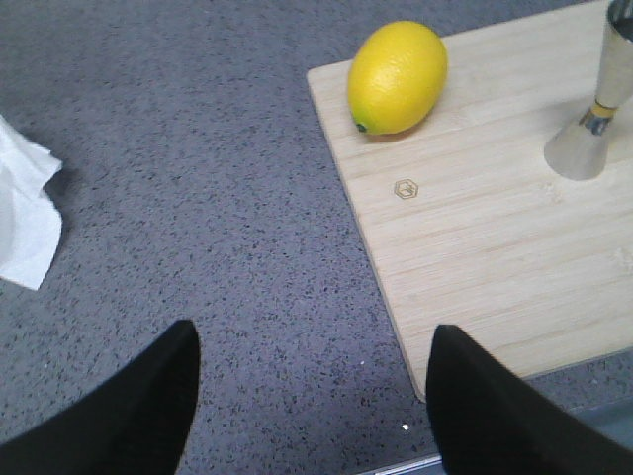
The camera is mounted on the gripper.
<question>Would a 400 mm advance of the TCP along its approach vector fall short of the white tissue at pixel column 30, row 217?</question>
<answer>no</answer>
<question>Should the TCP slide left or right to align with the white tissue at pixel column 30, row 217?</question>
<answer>Going by the photo, left.</answer>
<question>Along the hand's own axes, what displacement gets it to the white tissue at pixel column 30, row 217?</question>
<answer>It's 211 mm left, 57 mm down and 252 mm forward in the gripper's frame.</answer>
